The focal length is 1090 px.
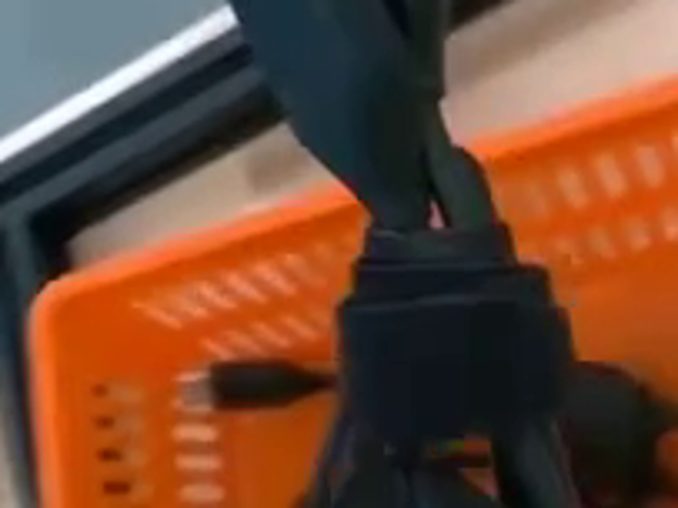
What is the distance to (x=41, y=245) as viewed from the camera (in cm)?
28.6

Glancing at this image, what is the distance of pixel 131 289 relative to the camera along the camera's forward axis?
225mm

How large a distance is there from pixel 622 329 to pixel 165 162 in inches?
4.90

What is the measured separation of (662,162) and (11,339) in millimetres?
167

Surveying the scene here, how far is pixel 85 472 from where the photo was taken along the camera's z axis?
0.724 ft

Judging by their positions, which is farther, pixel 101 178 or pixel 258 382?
pixel 101 178

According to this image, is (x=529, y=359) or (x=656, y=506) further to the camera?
(x=656, y=506)

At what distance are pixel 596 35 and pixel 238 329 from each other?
0.351 feet

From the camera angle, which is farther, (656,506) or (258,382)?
(258,382)

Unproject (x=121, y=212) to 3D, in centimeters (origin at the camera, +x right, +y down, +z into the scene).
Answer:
(-5.9, -1.1, 29.2)

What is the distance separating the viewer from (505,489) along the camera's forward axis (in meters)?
0.103

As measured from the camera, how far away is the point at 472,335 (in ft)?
0.333

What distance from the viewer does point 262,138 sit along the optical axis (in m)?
0.283

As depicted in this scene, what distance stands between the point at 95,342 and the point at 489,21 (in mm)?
122

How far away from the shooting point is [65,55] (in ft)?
4.745

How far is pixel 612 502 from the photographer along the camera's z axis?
0.211 m

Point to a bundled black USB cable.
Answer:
[372, 55]

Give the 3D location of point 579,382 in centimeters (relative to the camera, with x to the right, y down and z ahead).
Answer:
(4.7, 2.5, 21.1)
